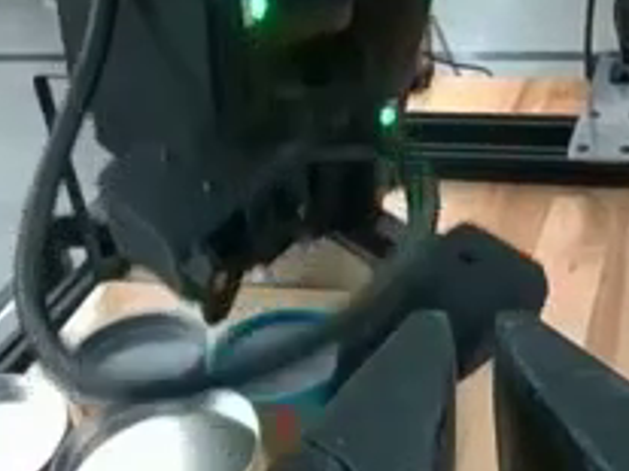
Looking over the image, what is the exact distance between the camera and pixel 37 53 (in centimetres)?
385.8

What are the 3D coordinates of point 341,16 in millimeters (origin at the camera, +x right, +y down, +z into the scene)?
(8, -63, 279)

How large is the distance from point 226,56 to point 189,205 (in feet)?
0.184

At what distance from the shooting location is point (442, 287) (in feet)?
1.067

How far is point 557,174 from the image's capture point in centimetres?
70.6

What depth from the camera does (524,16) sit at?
3228 millimetres

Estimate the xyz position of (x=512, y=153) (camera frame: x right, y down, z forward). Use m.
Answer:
(0.148, -0.062, 0.727)

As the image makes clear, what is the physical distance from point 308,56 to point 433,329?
7.70 inches

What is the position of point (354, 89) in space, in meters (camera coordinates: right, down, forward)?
(0.013, -0.046, 0.309)

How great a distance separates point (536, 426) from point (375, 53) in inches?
9.43

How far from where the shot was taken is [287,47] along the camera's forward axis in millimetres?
269

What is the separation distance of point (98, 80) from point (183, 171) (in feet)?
0.114

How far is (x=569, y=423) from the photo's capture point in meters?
0.076

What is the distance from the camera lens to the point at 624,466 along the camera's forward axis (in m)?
0.069

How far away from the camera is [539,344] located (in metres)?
0.094

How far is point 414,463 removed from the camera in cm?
7.0
